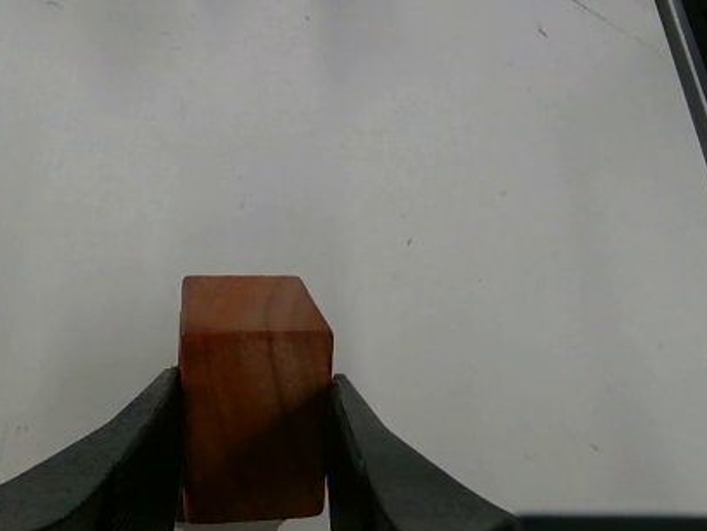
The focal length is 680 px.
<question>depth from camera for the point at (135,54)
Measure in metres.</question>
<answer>0.384 m, roughly.</answer>
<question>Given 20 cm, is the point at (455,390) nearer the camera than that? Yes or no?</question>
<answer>no</answer>
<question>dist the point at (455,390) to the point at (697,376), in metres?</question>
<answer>It comes to 0.135 m.</answer>
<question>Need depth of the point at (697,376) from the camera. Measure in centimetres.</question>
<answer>Around 36.8 cm.</answer>
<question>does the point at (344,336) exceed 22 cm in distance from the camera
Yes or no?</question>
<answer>yes</answer>
